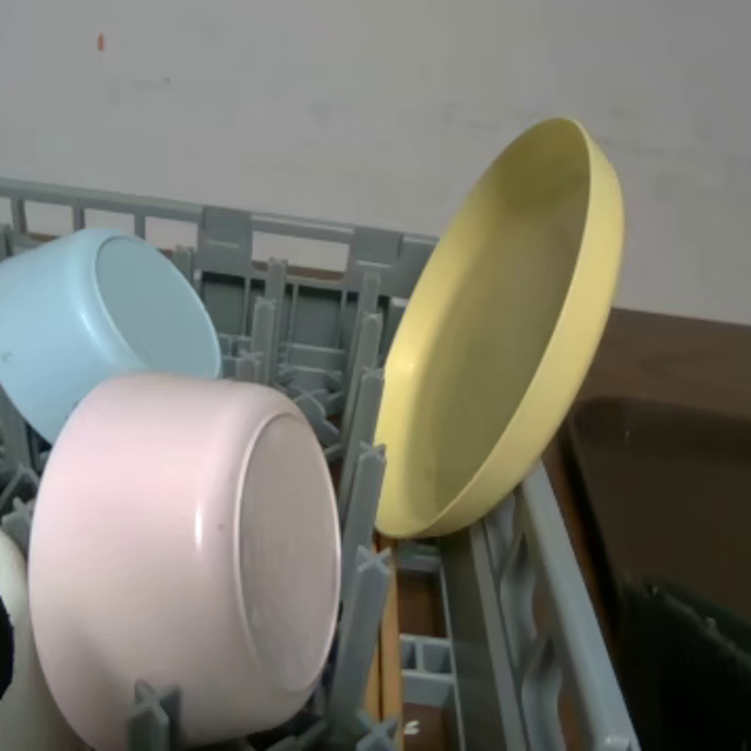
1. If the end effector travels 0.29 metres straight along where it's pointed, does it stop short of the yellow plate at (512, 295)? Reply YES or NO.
NO
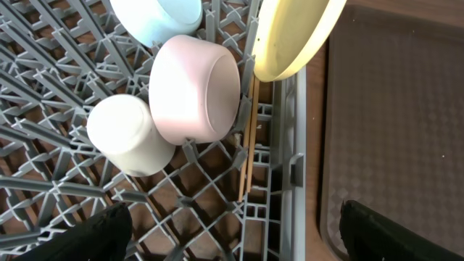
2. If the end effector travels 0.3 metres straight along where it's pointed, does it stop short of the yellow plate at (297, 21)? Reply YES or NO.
NO
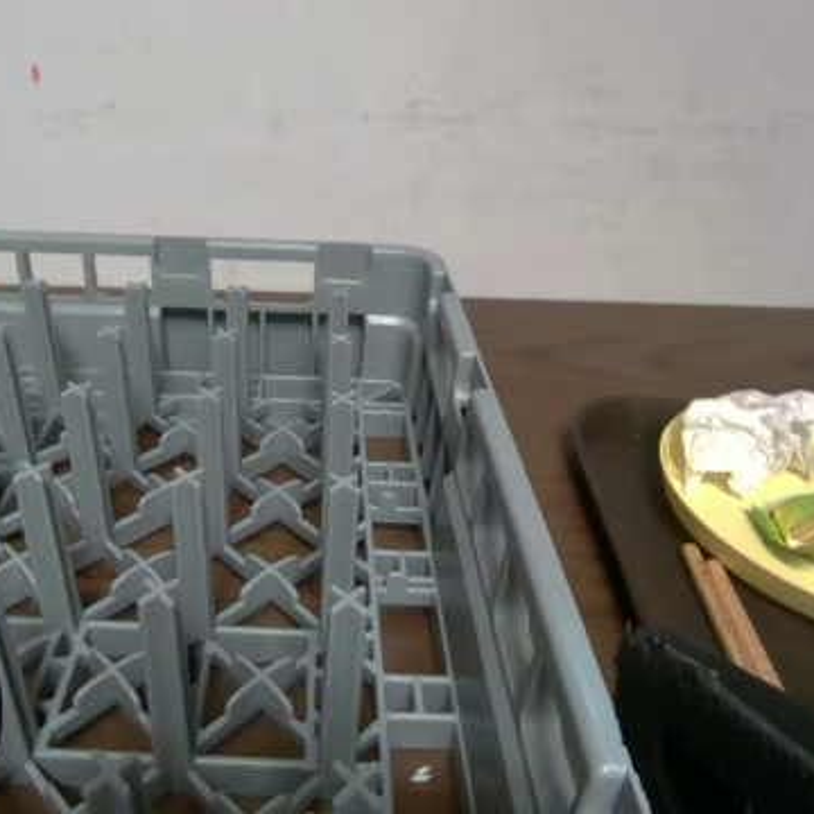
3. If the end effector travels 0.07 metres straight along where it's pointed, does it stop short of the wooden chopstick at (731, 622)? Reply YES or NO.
YES
